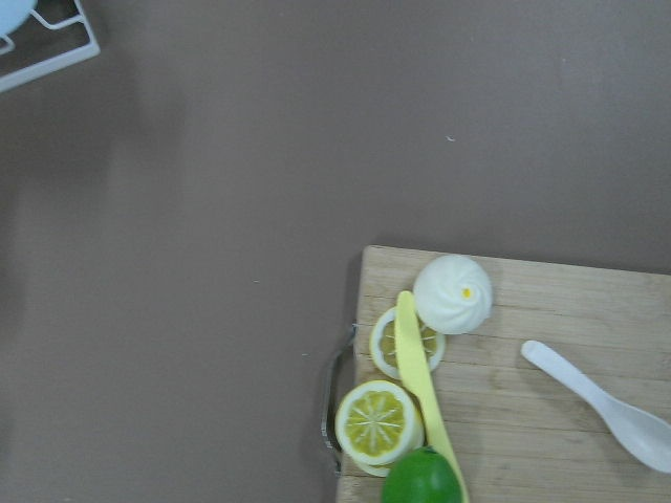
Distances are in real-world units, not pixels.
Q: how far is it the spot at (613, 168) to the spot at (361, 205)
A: Approximately 22.9 cm.
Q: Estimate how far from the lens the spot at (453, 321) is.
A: Approximately 35.4 cm.
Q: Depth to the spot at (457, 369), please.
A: Approximately 38.5 cm.
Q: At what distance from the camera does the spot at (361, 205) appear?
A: Approximately 40.7 cm.
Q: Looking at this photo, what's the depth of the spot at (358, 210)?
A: Approximately 40.6 cm.
